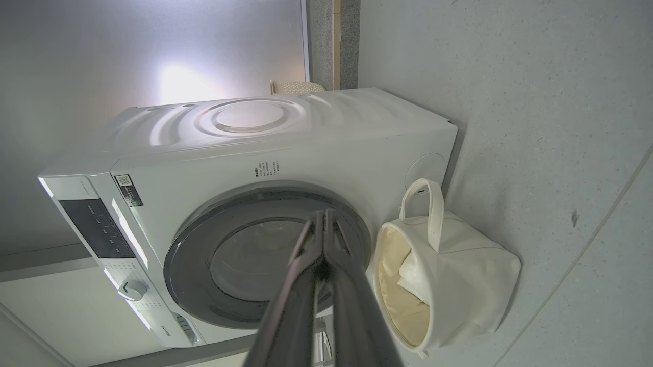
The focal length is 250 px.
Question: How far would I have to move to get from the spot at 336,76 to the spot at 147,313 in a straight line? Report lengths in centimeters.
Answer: ~105.9 centimeters

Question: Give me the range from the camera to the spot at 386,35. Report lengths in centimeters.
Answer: Around 89.2 centimeters.

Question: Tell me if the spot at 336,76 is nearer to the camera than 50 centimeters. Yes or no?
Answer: No

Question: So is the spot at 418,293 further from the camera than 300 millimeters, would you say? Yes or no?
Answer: Yes

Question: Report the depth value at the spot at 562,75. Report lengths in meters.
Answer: Its depth is about 0.378 meters.

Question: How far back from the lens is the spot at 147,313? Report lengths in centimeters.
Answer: Depth: 62.6 centimeters.

